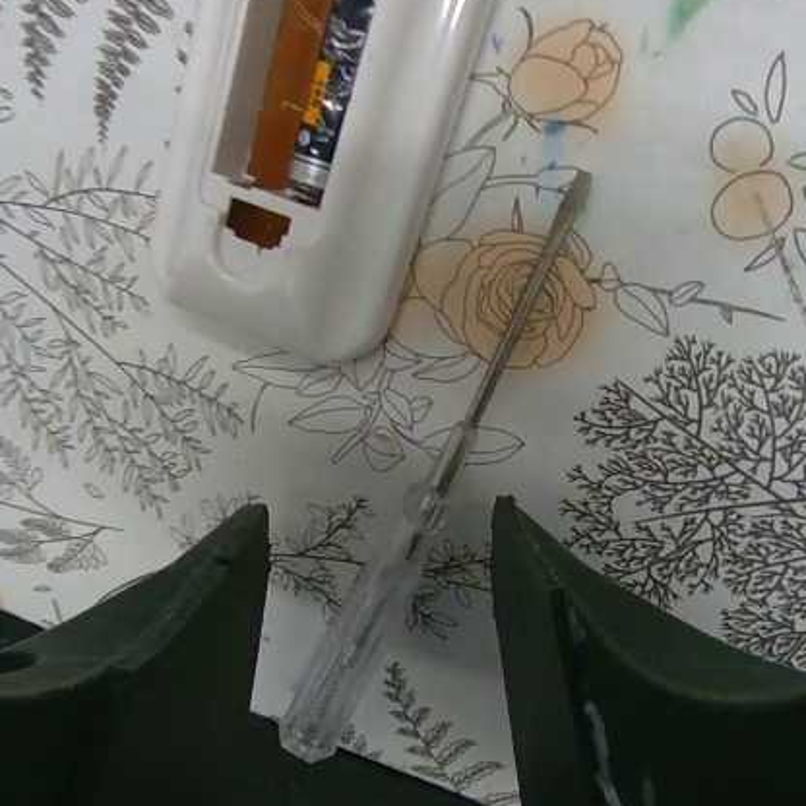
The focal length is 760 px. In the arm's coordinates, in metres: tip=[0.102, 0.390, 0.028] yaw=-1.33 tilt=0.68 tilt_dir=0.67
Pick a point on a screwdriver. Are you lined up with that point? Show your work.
Screwdriver: at (376, 603)
Going straight down, the gripper lands at: (403, 502)
Offset right in the picture ≈ -0.006 m
Offset up in the picture ≈ -0.025 m
Picture right, in the arm's axes = (cos(yaw), sin(yaw)) = (cos(-1.33), sin(-1.33)) = (0.238, -0.971)
Picture up, in the arm's axes = (-sin(yaw), cos(yaw)) = (0.971, 0.238)
Move = offset right × picture right + offset up × picture up = -0.006 × (0.238, -0.971) + (-0.025) × (0.971, 0.238) = (-0.026, 0.000) m
Target = tip + move = (0.102, 0.390) + (-0.026, 0.000) = (0.076, 0.390) m
Distance to move = √((-0.026)² + 0.000²) = 0.026 m
Lined up (within 0.02 m)? 0.026 ≥ 0.02, so no
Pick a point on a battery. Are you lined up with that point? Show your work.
Battery: at (351, 18)
Going straight down, the gripper lands at: (403, 502)
Offset right in the picture ≈ -0.003 m
Offset up in the picture ≈ 0.089 m
Picture right, in the arm's axes = (cos(yaw), sin(yaw)) = (cos(-1.33), sin(-1.33)) = (0.238, -0.971)
Picture up, in the arm's axes = (-sin(yaw), cos(yaw)) = (0.971, 0.238)
Move = offset right × picture right + offset up × picture up = -0.003 × (0.238, -0.971) + 0.089 × (0.971, 0.238) = (0.086, 0.024) m
Target = tip + move = (0.102, 0.390) + (0.086, 0.024) = (0.188, 0.414) m
Distance to move = √(0.086² + 0.024²) = 0.089 m
Lined up (within 0.02 m)? 0.089 ≥ 0.02, so no
